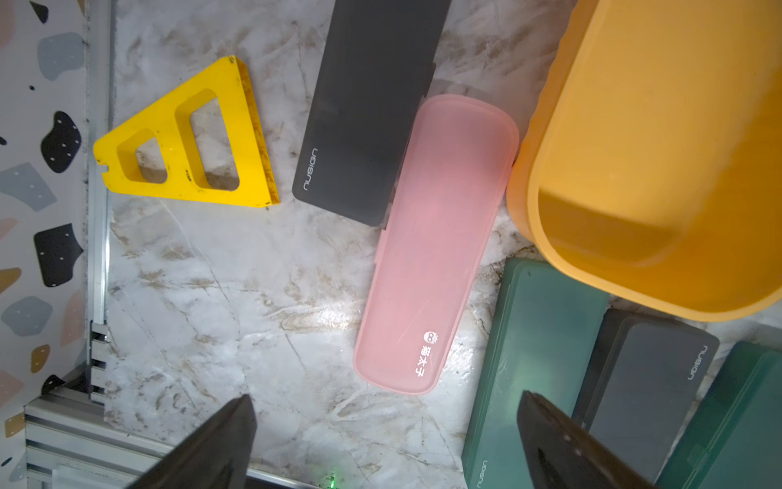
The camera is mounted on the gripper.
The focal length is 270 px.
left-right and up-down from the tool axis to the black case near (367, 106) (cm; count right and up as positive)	-1.3, 8.7
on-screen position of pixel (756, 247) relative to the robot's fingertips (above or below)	above
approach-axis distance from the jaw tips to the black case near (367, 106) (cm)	13.9
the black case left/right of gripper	left
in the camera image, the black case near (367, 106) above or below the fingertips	above
